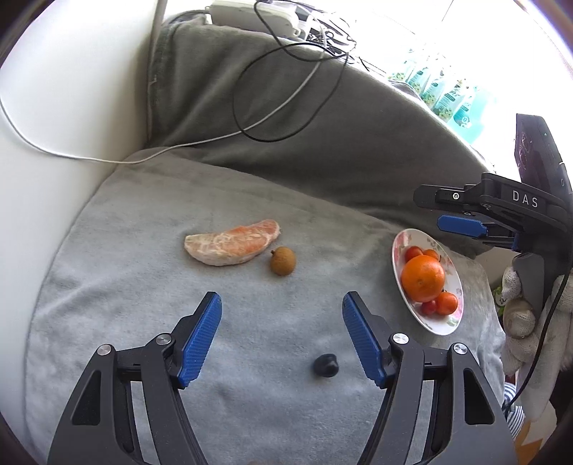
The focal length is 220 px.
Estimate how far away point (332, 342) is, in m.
0.208
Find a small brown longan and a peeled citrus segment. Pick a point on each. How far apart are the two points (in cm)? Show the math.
Small brown longan: pixel (283, 260), depth ≈ 22.5 cm
Peeled citrus segment: pixel (233, 242), depth ≈ 21.3 cm
Gap in the image plane ≈ 5.2 cm
Depth gap = 22.5 − 21.3 = 1.2 cm
Distance = √(gap in the image plane² + depth gap²) = √(5.2² + 1.2²) = 5.3 cm
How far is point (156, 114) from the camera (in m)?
0.254
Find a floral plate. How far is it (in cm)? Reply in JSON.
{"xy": [455, 286], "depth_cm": 28.9}
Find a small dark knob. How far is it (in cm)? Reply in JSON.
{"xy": [325, 365], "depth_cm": 17.7}
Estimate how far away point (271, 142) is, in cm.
29.6
